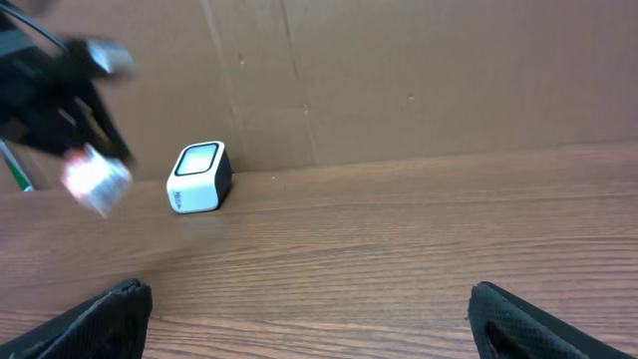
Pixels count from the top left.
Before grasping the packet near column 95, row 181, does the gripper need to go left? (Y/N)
Y
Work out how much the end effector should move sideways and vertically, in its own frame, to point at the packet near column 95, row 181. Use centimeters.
Left: 20.3 cm, down: 5.3 cm
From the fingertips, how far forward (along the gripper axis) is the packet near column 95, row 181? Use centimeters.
Roughly 19.1 cm
